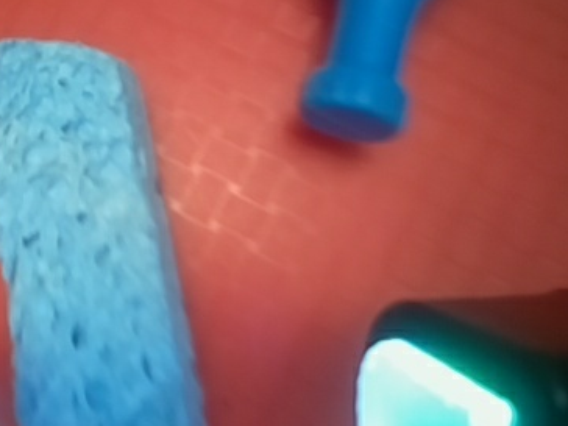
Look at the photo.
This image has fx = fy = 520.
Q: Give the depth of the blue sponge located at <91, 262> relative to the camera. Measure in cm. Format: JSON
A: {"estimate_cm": 7.5}
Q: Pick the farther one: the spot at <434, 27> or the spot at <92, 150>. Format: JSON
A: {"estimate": "spot at <434, 27>"}
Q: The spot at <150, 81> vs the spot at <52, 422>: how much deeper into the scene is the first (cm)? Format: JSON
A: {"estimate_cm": 2.9}
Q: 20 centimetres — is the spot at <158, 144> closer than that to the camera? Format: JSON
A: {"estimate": true}
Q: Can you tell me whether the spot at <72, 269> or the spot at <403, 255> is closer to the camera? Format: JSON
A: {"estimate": "spot at <72, 269>"}
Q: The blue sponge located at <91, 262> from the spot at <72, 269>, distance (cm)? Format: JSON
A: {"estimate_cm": 0.3}
